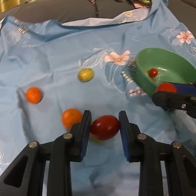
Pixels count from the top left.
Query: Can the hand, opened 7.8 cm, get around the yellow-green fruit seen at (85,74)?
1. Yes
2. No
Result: 1. Yes
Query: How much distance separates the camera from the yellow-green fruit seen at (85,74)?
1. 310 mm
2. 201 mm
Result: 1. 310 mm
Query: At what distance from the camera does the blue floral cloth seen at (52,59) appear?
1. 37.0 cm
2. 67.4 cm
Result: 1. 37.0 cm
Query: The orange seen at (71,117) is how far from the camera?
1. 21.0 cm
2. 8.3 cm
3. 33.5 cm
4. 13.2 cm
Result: 1. 21.0 cm
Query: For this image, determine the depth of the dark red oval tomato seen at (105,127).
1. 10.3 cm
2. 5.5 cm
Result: 1. 10.3 cm
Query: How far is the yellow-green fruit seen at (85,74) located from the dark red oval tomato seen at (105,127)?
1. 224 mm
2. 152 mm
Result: 1. 224 mm
